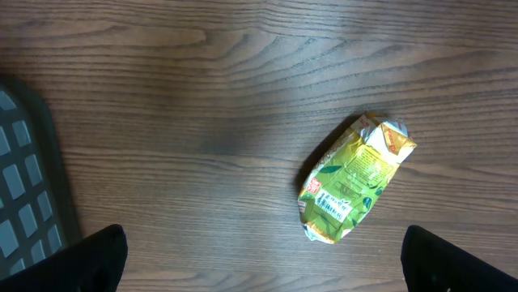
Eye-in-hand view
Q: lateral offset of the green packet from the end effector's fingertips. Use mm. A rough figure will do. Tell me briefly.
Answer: I'd say 85 mm right.
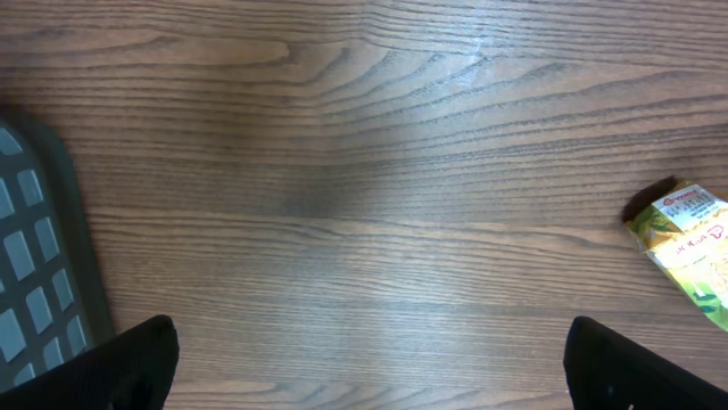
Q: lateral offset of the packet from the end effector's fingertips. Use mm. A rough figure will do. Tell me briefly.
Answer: I'd say 211 mm right.
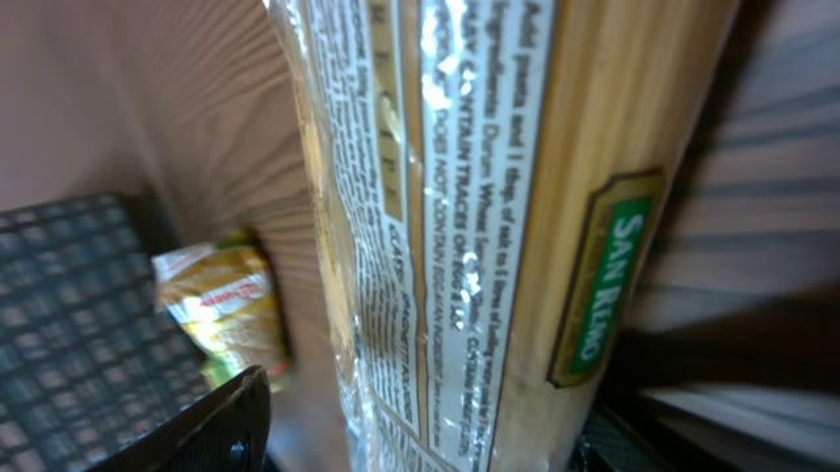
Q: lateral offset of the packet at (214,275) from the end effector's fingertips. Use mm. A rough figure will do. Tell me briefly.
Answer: I'd say 107 mm left.
